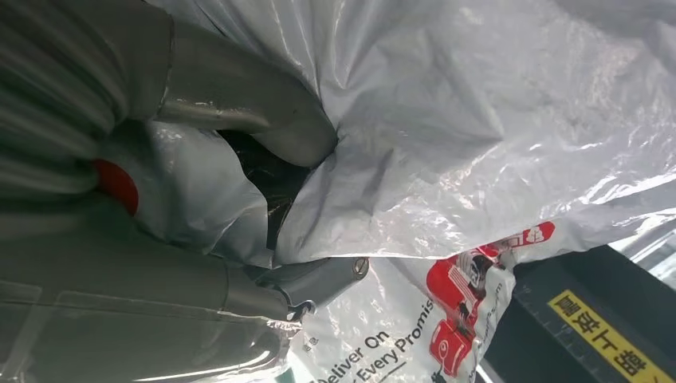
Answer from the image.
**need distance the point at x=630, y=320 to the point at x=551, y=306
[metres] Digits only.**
0.045

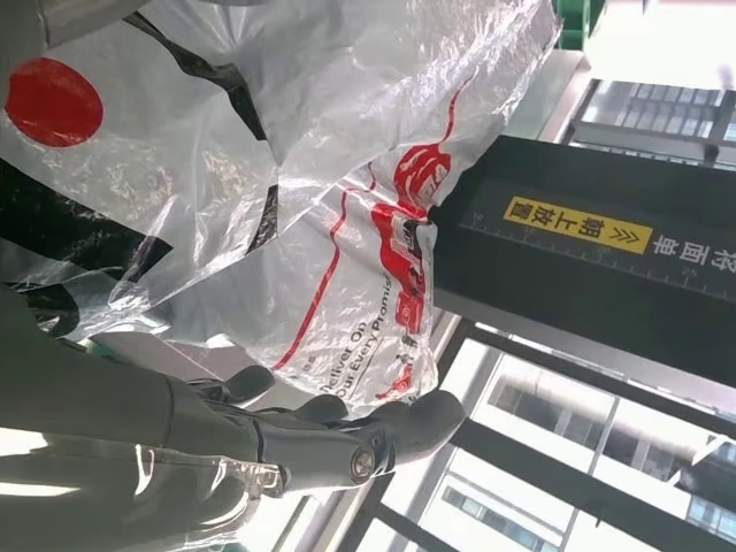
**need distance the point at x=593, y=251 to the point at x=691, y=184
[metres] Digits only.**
0.070

